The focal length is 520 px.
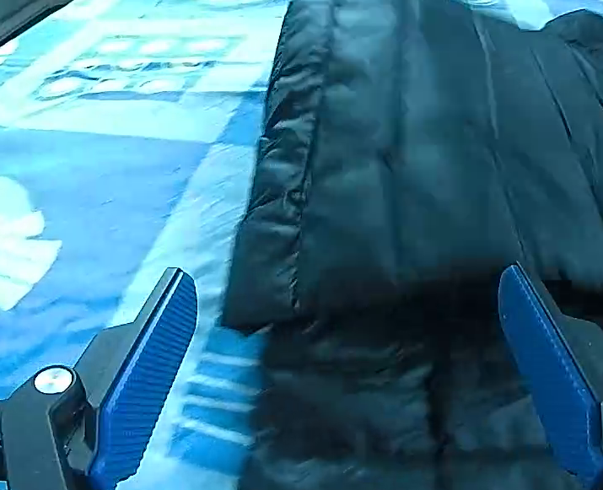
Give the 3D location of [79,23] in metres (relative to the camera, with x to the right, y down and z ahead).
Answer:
(-0.258, -0.237, 0.507)

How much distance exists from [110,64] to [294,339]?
1.098 feet

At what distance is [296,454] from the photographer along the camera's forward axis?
161 millimetres

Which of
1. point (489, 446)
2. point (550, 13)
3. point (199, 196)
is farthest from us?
point (550, 13)

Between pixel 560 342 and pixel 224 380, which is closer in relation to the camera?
pixel 560 342

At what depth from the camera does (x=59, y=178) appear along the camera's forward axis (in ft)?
0.971

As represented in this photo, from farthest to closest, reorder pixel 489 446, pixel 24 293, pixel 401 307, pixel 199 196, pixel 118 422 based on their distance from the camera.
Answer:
1. pixel 199 196
2. pixel 24 293
3. pixel 401 307
4. pixel 489 446
5. pixel 118 422

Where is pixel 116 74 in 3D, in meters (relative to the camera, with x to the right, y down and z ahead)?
(-0.157, -0.135, 0.396)

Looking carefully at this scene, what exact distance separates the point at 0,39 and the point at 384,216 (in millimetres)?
2291

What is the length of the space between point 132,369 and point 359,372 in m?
0.106

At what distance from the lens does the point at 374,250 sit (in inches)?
7.01

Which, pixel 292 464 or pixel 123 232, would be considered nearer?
pixel 292 464

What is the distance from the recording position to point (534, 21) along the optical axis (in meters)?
0.418

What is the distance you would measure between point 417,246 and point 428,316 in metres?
0.027

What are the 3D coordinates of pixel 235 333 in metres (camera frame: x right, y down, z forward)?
(-0.028, 0.038, 0.214)

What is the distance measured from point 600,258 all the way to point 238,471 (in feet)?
0.507

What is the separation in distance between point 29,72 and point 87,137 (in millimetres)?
165

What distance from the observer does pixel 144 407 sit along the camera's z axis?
88 millimetres

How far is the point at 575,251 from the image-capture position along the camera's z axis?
6.96 inches

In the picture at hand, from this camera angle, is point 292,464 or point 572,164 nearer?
point 292,464

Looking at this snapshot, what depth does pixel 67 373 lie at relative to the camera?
0.079 metres

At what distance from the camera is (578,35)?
0.340 meters

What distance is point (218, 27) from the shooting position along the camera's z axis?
1.491ft
